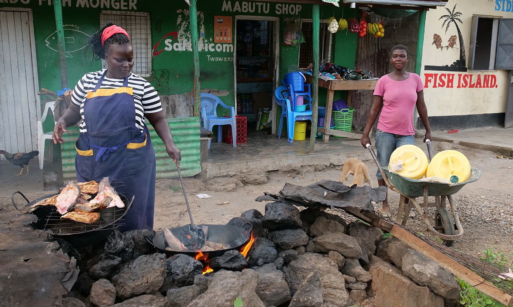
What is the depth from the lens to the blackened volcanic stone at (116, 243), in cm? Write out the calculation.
Edge pixels: (105, 252), (122, 234)
True span across the line of sight: about 18.5 cm
Span in pixels = sqrt((122 - 105)^2 + (252 - 234)^2) = 25 px
Focal length: about 450 px
Distance = focal length * true span / span in pixels = 450 * 18.5 / 25 = 333.0 cm
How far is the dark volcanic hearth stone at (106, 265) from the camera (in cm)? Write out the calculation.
Edge pixels: (88, 263), (120, 263)
True span across the line of sight: about 22.5 cm
Span in pixels = 120 - 88 = 32 px
Distance = focal length * true span / span in pixels = 450 * 22.5 / 32 = 316.4 cm
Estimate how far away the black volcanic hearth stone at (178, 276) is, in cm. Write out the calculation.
Edge pixels: (159, 290), (202, 264)
True span across the line of sight: about 36.1 cm
Span in pixels = sqrt((202 - 159)^2 + (290 - 264)^2) = 50 px
Distance = focal length * true span / span in pixels = 450 * 36.1 / 50 = 324.9 cm
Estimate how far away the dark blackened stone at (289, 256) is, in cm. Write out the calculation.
Edge pixels: (278, 254), (298, 254)
True span across the line of sight: about 16.3 cm
Span in pixels = 298 - 278 = 20 px
Distance = focal length * true span / span in pixels = 450 * 16.3 / 20 = 366.8 cm
